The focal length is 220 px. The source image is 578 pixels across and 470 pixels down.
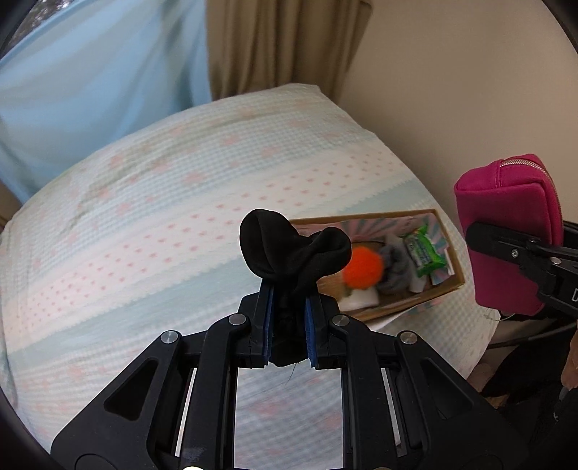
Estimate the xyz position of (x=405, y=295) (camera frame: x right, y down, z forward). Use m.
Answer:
(0.229, 0.139, 0.379)

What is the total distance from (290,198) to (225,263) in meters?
0.209

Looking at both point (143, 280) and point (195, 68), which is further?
point (195, 68)

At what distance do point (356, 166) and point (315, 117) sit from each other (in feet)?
0.802

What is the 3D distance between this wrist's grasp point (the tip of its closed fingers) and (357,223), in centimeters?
27.8

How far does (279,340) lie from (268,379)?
303 mm

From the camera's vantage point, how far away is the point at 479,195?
100mm

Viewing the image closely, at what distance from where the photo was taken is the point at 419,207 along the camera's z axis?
55.0 cm

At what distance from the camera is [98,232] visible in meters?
0.414

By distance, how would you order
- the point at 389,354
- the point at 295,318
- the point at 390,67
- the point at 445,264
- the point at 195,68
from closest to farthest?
the point at 389,354, the point at 295,318, the point at 445,264, the point at 390,67, the point at 195,68

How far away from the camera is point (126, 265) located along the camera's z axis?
1.274 ft

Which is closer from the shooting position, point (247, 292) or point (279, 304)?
point (279, 304)

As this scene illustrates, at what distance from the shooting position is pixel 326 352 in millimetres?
66

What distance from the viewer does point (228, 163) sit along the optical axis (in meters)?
0.552

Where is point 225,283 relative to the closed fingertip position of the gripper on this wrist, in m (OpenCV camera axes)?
(-0.117, 0.078, 0.269)

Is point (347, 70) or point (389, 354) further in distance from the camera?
point (347, 70)

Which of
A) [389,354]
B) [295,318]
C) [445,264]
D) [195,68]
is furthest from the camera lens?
[195,68]

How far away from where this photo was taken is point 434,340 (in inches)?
13.93

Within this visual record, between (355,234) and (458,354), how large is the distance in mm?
390

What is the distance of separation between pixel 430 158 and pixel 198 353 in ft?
2.598

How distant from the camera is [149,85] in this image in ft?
1.997

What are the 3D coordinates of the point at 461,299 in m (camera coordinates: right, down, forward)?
(0.429, 0.185, 0.404)

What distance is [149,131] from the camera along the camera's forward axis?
1.813 ft

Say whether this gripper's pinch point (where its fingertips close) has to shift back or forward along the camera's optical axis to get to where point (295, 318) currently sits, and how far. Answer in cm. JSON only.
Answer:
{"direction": "back", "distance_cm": 3.1}

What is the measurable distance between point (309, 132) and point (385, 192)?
295 mm

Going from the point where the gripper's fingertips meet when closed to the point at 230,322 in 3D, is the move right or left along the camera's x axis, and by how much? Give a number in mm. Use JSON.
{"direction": "left", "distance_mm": 21}

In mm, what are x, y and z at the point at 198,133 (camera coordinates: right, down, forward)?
(-260, -263, 575)
